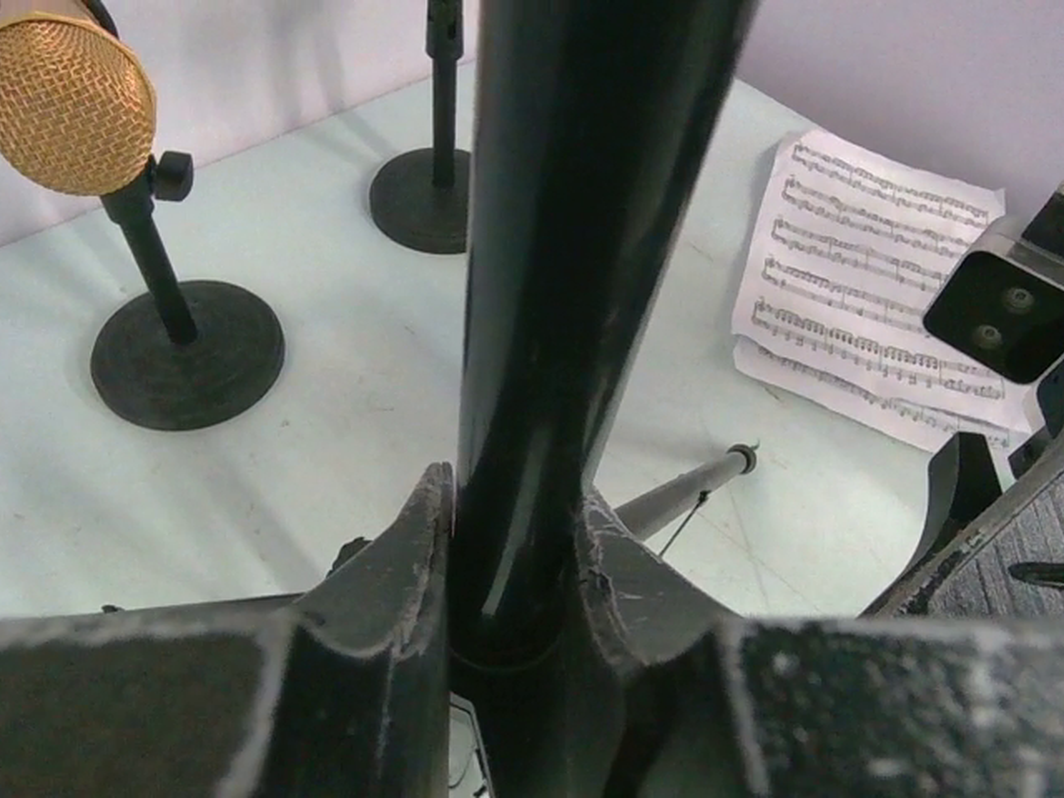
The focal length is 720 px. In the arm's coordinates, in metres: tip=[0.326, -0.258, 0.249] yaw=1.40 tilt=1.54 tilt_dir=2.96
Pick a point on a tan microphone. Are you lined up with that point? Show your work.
Tan microphone: at (59, 92)
Where the gripper would land, going straight down: (476, 745)
Error right in the picture ≈ -0.131 m
Error up in the picture ≈ 0.112 m
Picture right, in the arm's axes = (cos(yaw), sin(yaw)) = (cos(1.40), sin(1.40)) = (0.170, 0.985)
Picture up, in the arm's axes = (-sin(yaw), cos(yaw)) = (-0.985, 0.170)
Move = error right · picture right + error up · picture up = -0.131 · (0.170, 0.985) + 0.112 · (-0.985, 0.170) = (-0.133, -0.110) m
Goal = tip + move = (0.326, -0.258) + (-0.133, -0.110) = (0.193, -0.368) m
Distance to move = √((-0.133)² + (-0.110)²) = 0.173 m
Lined up (within 0.02 m)? 0.173 ≥ 0.02, so no
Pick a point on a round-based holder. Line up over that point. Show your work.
Round-based holder: at (177, 386)
Where the gripper would land, going straight down: (476, 745)
Error right in the picture ≈ -0.185 m
Error up in the picture ≈ 0.189 m
Picture right, in the arm's axes = (cos(yaw), sin(yaw)) = (cos(1.40), sin(1.40)) = (0.170, 0.985)
Picture up, in the arm's axes = (-sin(yaw), cos(yaw)) = (-0.985, 0.170)
Move = error right · picture right + error up · picture up = -0.185 · (0.170, 0.985) + 0.189 · (-0.985, 0.170) = (-0.218, -0.150) m
Goal = tip + move = (0.326, -0.258) + (-0.218, -0.150) = (0.108, -0.408) m
Distance to move = √((-0.218)² + (-0.150)²) = 0.265 m
Lined up already (within 0.02 m)? 0.265 ≥ 0.02, so no
